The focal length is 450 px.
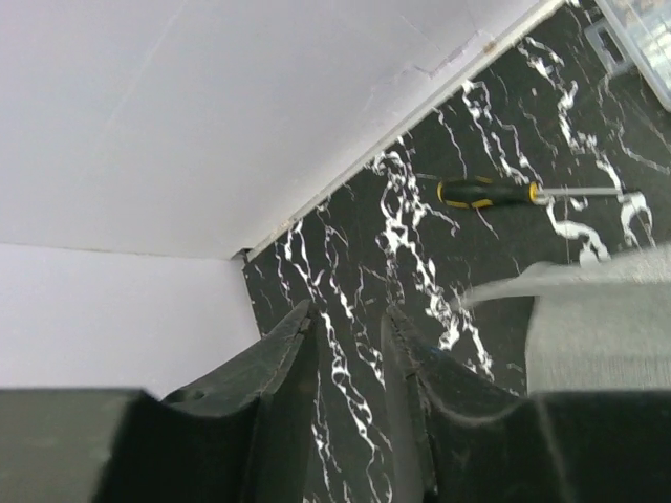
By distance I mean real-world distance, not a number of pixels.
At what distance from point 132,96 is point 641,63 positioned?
1.229 feet

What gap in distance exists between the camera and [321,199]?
21.26 inches

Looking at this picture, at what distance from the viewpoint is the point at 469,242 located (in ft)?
1.33

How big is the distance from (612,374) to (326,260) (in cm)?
30.8

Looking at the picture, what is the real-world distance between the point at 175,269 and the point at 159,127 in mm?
234

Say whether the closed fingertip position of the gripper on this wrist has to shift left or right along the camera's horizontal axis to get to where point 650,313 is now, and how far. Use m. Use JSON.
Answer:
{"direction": "right", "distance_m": 0.214}

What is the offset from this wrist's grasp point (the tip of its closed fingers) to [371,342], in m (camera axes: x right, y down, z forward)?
(0.034, 0.075, 0.322)

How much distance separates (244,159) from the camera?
0.48m

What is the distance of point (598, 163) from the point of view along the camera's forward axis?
33.7 centimetres

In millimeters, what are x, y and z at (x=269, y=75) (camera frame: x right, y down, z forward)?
(-55, -150, 390)

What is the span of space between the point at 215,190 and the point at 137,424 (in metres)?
0.49

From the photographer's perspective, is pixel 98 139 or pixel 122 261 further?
pixel 122 261

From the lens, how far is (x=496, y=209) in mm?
390

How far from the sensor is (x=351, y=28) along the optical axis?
0.37 m

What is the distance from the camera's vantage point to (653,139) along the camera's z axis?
0.31 metres

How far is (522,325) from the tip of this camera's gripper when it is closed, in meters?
0.27

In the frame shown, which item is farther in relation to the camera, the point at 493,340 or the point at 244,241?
the point at 244,241

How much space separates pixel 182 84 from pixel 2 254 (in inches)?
10.47

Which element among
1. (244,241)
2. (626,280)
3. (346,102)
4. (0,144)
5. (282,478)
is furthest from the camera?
(244,241)

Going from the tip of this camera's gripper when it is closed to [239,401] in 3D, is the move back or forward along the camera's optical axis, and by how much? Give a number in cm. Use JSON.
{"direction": "back", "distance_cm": 8.0}

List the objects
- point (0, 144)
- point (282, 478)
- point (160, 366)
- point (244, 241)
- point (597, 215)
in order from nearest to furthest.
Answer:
point (282, 478) → point (597, 215) → point (0, 144) → point (160, 366) → point (244, 241)

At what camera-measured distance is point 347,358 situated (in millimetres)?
490

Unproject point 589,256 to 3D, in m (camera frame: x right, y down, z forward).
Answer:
(0.194, 0.004, 0.336)

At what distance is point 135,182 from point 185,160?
0.180 ft

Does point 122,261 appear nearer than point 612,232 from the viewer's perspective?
No

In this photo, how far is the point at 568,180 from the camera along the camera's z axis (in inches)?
13.84

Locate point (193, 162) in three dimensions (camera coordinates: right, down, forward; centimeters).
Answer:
(-14.0, -8.7, 45.5)
